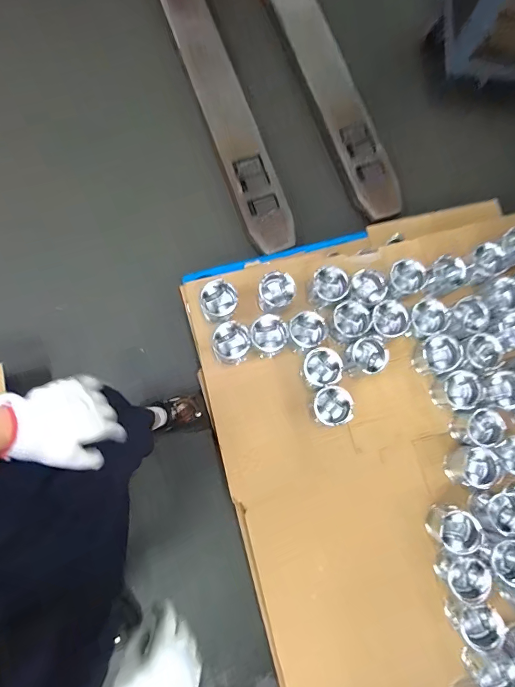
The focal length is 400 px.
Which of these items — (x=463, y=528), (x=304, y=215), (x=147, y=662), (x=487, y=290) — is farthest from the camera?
(x=304, y=215)

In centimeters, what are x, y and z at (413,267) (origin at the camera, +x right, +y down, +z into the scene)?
(40.5, -19.8, 103.4)

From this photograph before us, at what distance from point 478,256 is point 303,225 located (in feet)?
3.634

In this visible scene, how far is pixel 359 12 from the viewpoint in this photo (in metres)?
1.533

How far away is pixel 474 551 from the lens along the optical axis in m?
0.893

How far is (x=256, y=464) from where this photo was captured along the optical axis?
1064mm

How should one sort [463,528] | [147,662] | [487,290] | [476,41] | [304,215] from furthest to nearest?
[304,215] → [476,41] → [487,290] → [463,528] → [147,662]

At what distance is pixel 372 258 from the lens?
3.656ft

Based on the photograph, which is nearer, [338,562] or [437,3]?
[338,562]

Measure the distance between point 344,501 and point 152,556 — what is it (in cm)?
64.1

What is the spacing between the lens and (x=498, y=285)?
3.416 ft

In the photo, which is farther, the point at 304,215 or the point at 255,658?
the point at 304,215

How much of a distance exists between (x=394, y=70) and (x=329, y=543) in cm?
173.8

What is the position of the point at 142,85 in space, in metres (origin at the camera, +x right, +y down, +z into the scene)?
(-0.384, -0.858, 1.326)

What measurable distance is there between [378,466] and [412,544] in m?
0.212

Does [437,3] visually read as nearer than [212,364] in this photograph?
No

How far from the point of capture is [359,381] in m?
1.065

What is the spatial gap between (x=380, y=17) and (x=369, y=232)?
95.9 cm

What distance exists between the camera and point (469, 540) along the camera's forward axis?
91.3cm

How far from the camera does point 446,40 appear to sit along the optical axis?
1.448 metres

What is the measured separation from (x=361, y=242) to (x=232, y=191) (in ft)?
1.516

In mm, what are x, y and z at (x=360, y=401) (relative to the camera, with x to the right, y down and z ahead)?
(272, 153, 1051)

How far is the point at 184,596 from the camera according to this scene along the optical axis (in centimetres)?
121.6
